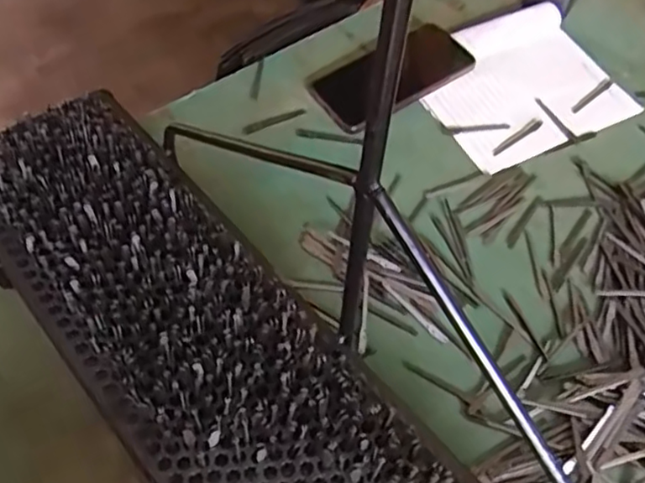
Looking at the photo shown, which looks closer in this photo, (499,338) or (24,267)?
(24,267)

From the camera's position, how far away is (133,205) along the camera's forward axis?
1.466 ft

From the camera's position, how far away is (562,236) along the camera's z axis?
1.817 feet

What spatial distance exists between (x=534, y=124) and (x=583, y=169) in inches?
2.61

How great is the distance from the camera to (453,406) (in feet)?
1.514

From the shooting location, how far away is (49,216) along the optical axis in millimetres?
441

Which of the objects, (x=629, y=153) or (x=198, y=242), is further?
(x=629, y=153)

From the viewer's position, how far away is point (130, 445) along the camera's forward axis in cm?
36.2

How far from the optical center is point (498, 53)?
67.1 cm

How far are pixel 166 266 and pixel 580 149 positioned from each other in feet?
1.357

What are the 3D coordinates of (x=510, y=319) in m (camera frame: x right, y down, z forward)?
(0.149, 0.062, 0.505)

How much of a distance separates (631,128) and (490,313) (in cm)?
27.6

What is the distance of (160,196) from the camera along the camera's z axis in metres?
0.454

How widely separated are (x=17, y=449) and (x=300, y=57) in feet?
1.465

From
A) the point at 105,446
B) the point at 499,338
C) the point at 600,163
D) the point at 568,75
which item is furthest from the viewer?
the point at 568,75

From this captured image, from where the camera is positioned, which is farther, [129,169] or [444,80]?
[444,80]

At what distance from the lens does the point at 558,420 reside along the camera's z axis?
0.454 meters

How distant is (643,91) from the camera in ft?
2.172

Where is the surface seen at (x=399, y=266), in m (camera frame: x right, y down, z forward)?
(0.063, 0.020, 0.523)

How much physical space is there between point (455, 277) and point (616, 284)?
0.435 feet

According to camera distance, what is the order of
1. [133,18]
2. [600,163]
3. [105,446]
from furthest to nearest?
1. [133,18]
2. [600,163]
3. [105,446]

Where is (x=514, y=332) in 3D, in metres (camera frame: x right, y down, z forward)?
(0.150, 0.071, 0.497)

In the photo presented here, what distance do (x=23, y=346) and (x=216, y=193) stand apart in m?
0.232
